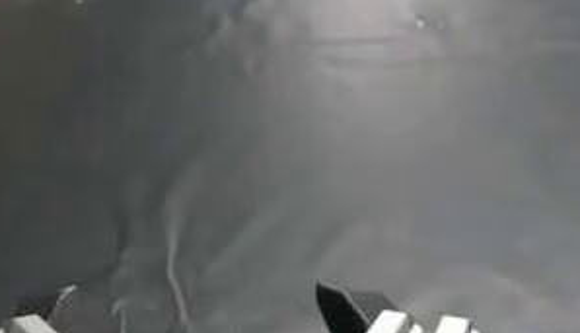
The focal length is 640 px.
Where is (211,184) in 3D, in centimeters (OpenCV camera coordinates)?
(-4.5, 1.0, 36.3)

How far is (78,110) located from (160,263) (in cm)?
15.8

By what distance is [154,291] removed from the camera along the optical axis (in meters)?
0.307

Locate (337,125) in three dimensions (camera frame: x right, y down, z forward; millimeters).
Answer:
(27, -25, 399)

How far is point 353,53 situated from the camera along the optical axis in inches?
18.05

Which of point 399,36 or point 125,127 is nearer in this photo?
point 125,127

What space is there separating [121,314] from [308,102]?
0.615ft

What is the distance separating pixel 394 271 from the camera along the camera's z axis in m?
0.313

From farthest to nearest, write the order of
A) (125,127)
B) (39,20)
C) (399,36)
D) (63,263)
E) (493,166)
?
(39,20) > (399,36) > (125,127) > (493,166) > (63,263)

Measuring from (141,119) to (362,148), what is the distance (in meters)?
0.143

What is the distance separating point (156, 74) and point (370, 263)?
0.219 meters

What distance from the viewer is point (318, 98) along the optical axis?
42.0 cm

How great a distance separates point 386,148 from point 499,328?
0.123 metres

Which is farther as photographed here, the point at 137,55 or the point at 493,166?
the point at 137,55

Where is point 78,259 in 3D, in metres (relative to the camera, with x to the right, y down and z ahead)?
(-0.110, 0.049, 0.322)

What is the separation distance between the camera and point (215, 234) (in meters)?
0.334

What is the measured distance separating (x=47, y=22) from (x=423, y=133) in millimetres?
329

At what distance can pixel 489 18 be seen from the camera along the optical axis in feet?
1.576

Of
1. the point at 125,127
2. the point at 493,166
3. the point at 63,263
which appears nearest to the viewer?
the point at 63,263

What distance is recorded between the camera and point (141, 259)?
1.055ft

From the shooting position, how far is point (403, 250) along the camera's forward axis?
322mm

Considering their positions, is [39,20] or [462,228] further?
[39,20]

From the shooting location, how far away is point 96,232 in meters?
0.336
